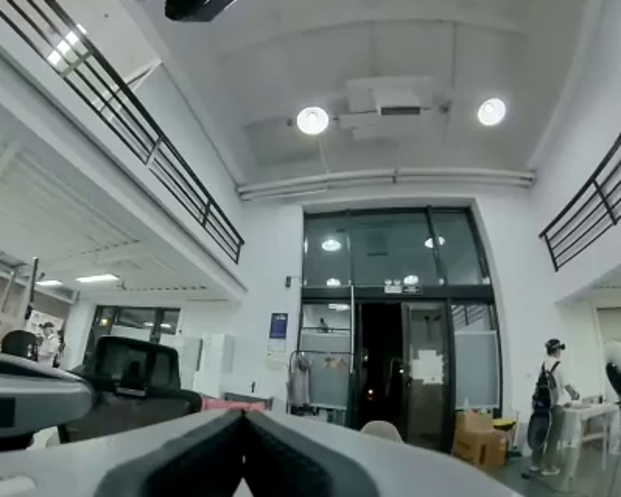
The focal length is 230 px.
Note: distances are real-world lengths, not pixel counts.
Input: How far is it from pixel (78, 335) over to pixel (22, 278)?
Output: 215 cm
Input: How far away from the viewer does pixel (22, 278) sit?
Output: 279 cm
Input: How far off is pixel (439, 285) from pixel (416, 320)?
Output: 78 cm
